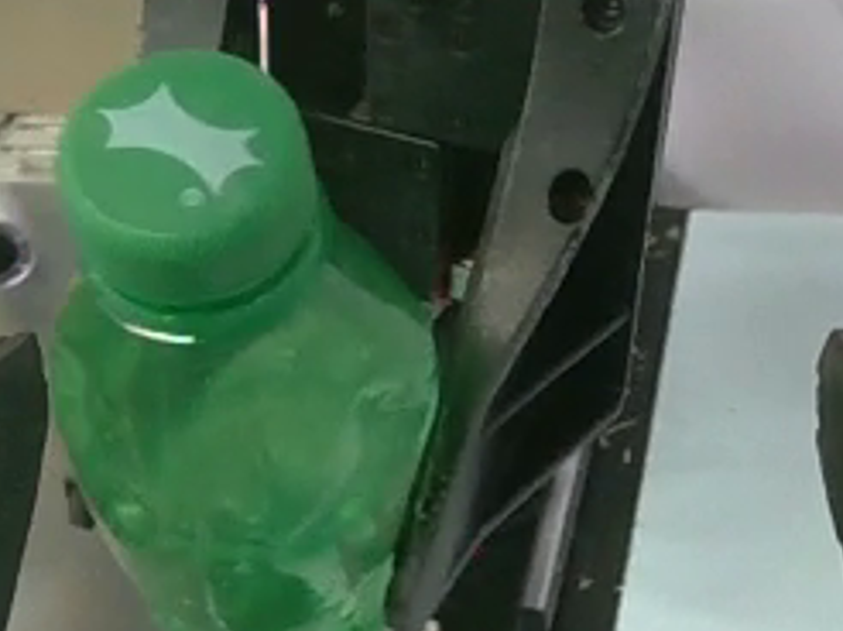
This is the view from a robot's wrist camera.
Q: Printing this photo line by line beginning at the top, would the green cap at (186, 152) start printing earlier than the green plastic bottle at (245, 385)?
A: Yes.
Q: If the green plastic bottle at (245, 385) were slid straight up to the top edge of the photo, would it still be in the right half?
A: No.
